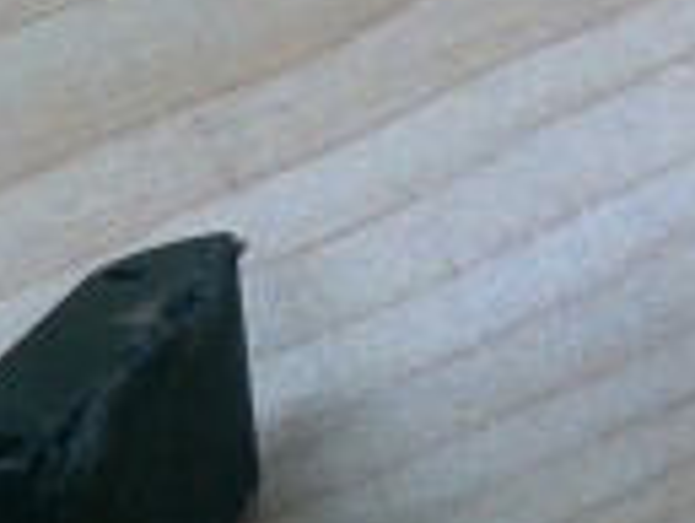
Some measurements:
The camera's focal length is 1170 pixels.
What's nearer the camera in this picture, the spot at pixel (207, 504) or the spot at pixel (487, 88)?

the spot at pixel (207, 504)

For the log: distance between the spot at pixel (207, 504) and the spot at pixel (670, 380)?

1.7 inches

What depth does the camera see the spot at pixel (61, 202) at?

4.8 inches

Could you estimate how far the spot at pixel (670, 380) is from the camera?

4.1 inches

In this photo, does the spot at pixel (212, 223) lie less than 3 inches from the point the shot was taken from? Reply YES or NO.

NO

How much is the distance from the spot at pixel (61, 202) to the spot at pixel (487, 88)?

1.7 inches

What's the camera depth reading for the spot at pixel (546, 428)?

4.0 inches

